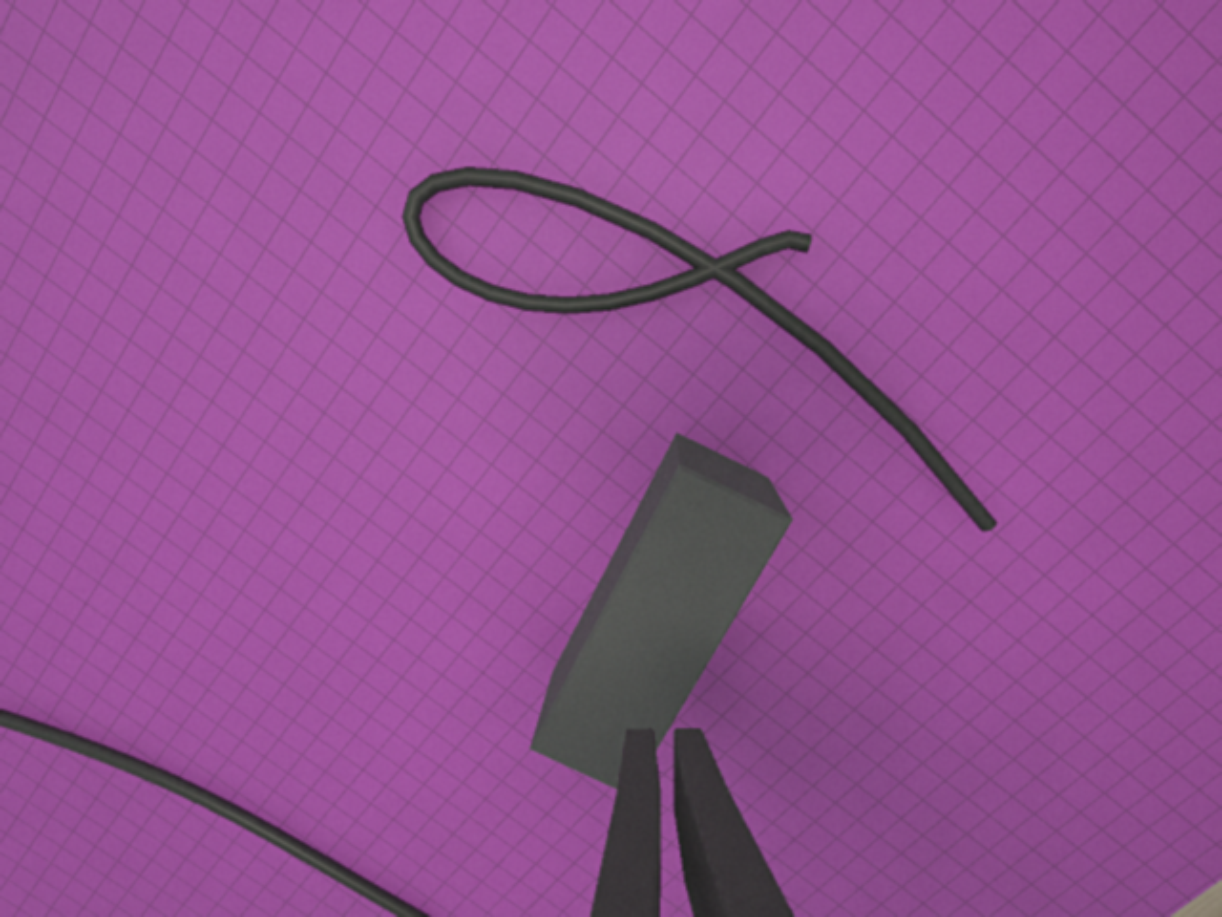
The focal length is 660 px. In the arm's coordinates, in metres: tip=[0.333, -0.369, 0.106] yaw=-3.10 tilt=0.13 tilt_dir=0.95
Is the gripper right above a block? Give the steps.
Block: at (659, 606)
Where the gripper would land: (663, 610)
Offset right in the image ≈ -0.002 m
Offset up in the image ≈ 0.001 m
Image right, in the arm's axes = (cos(yaw), sin(yaw)) = (cos(-3.10), sin(-3.10)) = (-0.999, -0.042)
Image up, in the arm's axes = (-sin(yaw), cos(yaw)) = (0.042, -0.999)
Move = offset right × image right + offset up × image up = -0.002 × (-0.999, -0.042) + 0.001 × (0.042, -0.999) = (0.002, -0.001) m
New position = tip + move = (0.333, -0.369) + (0.002, -0.001) = (0.335, -0.370) m
Distance to move = √(0.002² + (-0.001)²) = 0.002 m
Lined up (within 0.02 m)? 0.002 < 0.02, so yes
